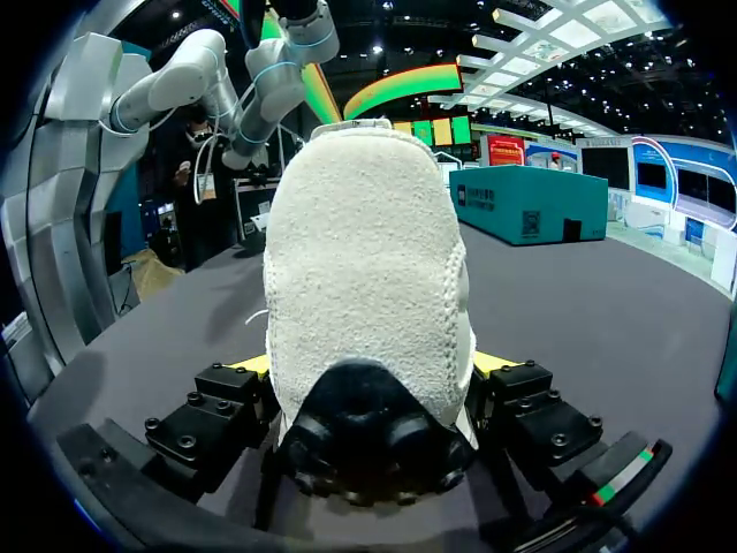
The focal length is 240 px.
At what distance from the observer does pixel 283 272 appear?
0.066m

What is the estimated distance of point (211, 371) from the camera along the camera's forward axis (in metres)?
0.068

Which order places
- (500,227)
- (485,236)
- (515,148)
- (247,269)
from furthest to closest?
(515,148) → (485,236) → (500,227) → (247,269)

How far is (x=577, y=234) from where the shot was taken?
1.202 ft

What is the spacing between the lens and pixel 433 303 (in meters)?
0.063

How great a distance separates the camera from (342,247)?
6.4 centimetres

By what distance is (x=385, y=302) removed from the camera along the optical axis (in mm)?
63

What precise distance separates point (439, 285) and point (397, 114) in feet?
26.797

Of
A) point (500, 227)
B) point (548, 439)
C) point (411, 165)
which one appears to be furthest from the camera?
point (500, 227)

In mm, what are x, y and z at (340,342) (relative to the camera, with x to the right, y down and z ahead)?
(-9, 20, 61)

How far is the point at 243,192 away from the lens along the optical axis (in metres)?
1.849

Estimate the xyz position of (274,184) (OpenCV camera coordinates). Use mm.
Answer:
(-1043, -842, 2330)

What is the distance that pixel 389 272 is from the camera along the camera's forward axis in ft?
0.208

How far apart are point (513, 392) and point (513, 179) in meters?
0.389

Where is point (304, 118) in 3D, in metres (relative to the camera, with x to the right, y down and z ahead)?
(-2.149, -4.558, 6.397)

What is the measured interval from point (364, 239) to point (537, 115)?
9.466 meters

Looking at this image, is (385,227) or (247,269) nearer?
(385,227)

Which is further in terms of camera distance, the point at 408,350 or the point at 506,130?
the point at 506,130

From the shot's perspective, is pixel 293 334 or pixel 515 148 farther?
pixel 515 148

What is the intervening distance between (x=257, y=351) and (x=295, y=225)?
0.144m

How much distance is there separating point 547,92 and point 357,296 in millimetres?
8606

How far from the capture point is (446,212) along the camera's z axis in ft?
0.226

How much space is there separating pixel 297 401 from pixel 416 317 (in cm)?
4.2
